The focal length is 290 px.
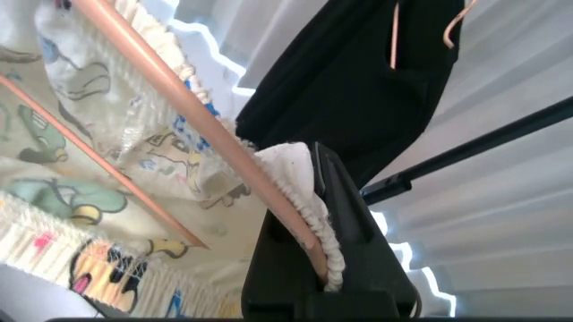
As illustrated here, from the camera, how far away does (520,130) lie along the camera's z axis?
1.152ft

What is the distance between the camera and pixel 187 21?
1222 millimetres

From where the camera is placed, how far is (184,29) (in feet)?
4.019

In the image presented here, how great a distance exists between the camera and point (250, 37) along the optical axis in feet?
3.686

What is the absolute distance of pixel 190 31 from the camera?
1.231m

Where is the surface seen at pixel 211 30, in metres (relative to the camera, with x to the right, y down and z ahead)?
(-0.305, -0.549, 1.206)

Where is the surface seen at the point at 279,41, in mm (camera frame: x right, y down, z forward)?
(-17, -437, 1049)

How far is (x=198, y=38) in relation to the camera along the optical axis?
1.235m

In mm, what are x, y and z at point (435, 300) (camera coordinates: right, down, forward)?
(719, 661, 1361)

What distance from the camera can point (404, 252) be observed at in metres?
1.348

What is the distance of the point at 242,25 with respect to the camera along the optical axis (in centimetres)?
111.0

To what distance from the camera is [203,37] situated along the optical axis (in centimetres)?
123.6
